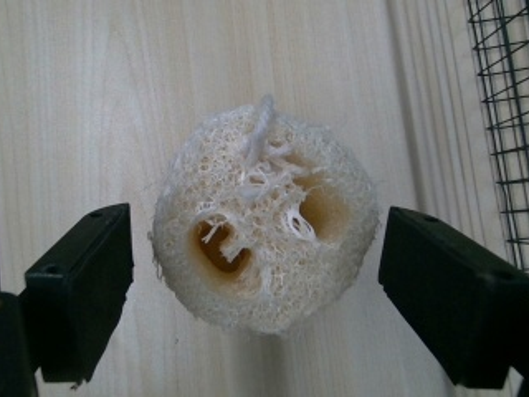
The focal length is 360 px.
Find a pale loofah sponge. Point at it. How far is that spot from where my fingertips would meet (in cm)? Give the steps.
Where the fingertips would meet: pixel (249, 219), depth ≈ 11.2 cm
Pale loofah sponge: pixel (266, 219), depth ≈ 9.5 cm
Forward = object depth − fingertip depth = 9.5 − 11.2 = -1.7 cm
Right of the fingertips ≈ 0.3 cm
Down from the fingertips ≈ -0.1 cm
Distance = √(forward² + right² + down²) = √((-1.7)² + 0.3² + (-0.1)²) = 1.7 cm
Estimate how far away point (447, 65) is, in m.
0.175
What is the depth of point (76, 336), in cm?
6.8
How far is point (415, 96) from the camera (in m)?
0.174
